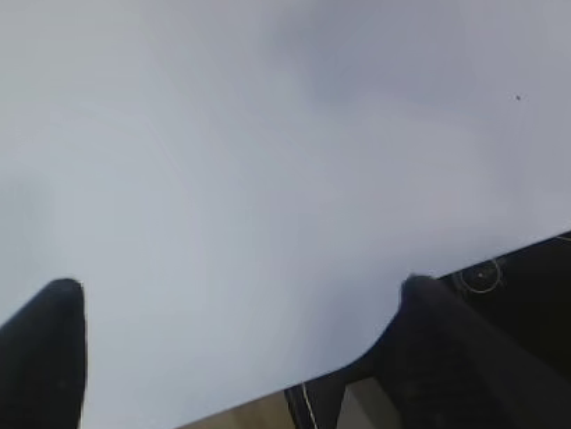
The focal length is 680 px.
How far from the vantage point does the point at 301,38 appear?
0.347m

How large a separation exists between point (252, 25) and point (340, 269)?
0.132m

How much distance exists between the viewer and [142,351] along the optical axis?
344 mm

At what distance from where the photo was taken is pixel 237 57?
345 millimetres

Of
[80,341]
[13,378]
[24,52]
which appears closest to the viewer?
[13,378]

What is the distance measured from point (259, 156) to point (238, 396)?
118mm

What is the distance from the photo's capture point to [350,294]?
350mm

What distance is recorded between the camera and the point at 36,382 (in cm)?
9.4

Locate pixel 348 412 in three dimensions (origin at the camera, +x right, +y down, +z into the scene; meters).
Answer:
(0.082, 0.260, 0.952)

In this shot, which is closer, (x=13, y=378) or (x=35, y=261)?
(x=13, y=378)

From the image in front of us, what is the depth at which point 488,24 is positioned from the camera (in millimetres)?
353

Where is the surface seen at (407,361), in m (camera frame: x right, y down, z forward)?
(0.020, 0.024, 0.118)

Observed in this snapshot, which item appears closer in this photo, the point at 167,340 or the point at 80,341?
the point at 80,341

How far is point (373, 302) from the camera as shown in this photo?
0.351m

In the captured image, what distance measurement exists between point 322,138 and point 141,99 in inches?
3.73

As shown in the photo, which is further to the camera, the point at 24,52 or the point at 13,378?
the point at 24,52

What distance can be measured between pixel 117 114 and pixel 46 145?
39mm

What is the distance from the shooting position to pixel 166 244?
344 mm

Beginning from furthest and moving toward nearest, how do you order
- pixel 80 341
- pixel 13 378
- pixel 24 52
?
pixel 24 52 → pixel 80 341 → pixel 13 378

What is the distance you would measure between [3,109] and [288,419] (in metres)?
0.928

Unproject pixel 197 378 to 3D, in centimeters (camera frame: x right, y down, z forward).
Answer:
(-4.4, 8.0, 34.6)

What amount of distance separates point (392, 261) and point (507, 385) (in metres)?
0.265

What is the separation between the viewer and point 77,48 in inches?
13.37
